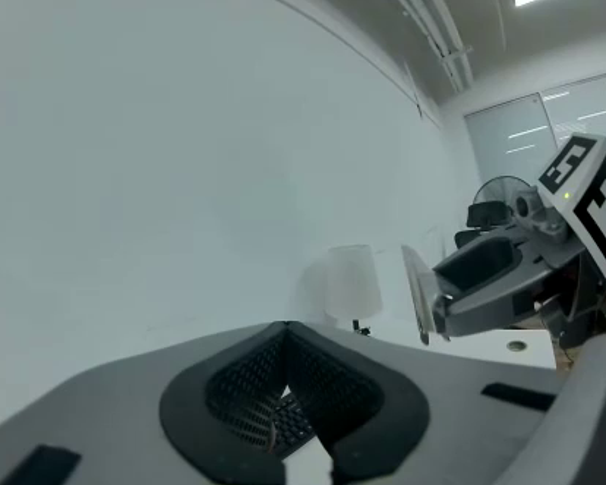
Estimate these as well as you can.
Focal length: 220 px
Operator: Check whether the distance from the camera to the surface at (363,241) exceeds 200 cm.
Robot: No.
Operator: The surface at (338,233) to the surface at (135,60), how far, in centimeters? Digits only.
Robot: 71.4
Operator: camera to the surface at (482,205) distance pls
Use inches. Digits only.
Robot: 55.2
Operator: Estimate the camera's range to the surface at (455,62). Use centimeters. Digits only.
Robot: 166.2
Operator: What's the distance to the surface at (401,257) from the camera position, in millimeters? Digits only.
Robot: 1041
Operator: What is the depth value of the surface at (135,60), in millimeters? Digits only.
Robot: 296
